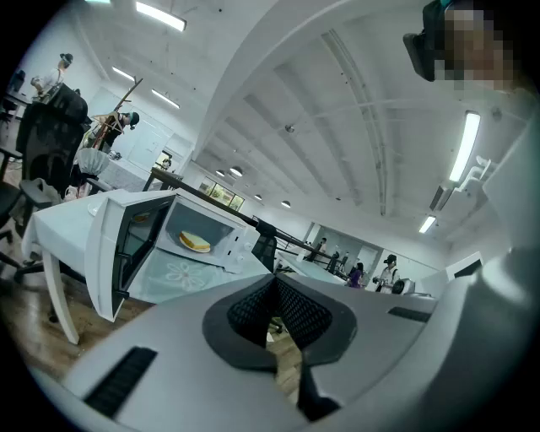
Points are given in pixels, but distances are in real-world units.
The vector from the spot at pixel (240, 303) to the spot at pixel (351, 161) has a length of 410 centimetres.
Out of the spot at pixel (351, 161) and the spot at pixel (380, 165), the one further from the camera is the spot at pixel (351, 161).
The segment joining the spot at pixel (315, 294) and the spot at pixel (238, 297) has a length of 5 centimetres.
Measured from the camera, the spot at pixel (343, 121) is 213 centimetres away.
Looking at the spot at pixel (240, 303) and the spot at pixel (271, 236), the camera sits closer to the spot at pixel (240, 303).
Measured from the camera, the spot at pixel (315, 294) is 7 centimetres away.
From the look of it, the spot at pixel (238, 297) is 7 centimetres from the camera.
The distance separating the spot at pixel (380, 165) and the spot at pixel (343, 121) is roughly 138 centimetres.
